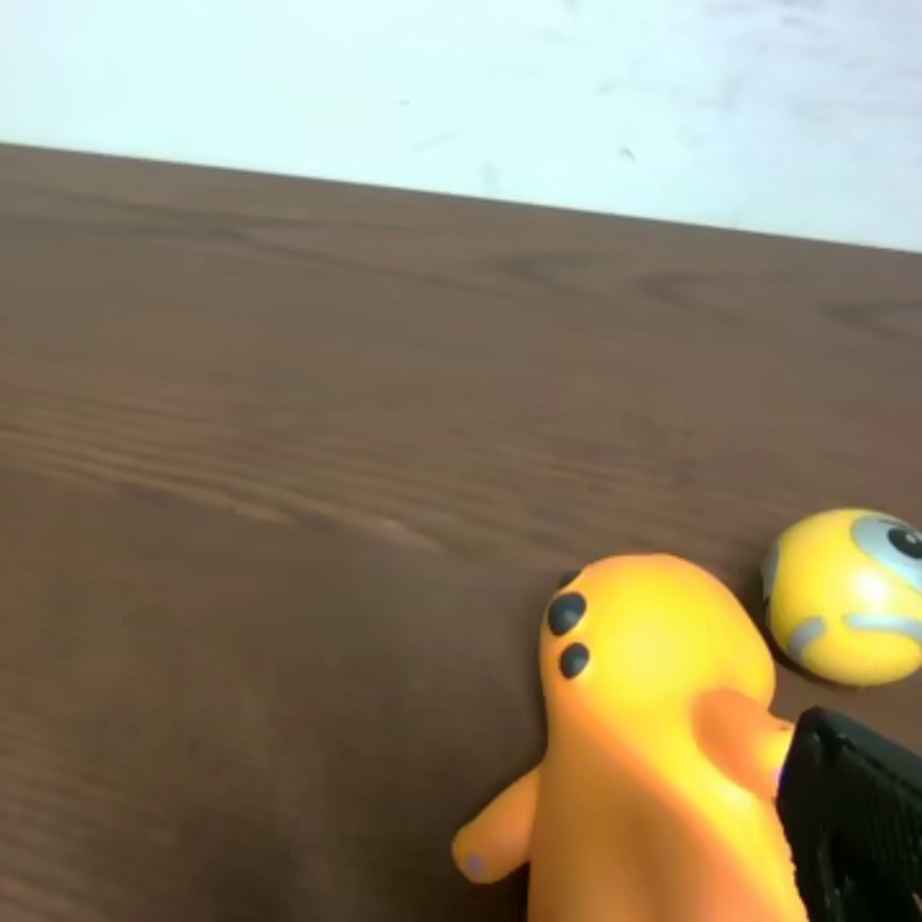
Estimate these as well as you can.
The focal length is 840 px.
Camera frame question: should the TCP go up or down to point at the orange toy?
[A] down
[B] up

A

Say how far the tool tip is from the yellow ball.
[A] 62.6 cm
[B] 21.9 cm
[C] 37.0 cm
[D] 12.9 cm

B

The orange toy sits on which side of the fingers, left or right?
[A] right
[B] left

A

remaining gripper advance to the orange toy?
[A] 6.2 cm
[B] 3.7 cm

A

